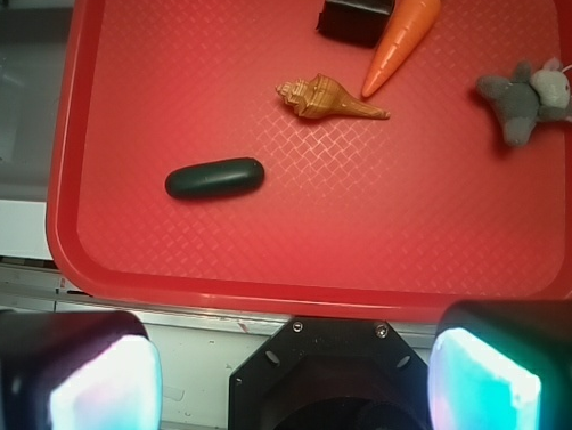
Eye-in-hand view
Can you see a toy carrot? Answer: Yes.
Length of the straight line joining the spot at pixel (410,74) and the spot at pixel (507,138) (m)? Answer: Approximately 0.089 m.
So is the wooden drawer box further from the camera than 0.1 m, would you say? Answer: I can't find the wooden drawer box in this picture.
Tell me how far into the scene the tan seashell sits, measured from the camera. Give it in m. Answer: Approximately 0.280 m.
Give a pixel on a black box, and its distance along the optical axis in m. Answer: (353,10), 0.261 m
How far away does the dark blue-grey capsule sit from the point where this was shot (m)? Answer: Approximately 0.279 m.
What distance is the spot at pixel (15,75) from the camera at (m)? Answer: Approximately 0.308 m.
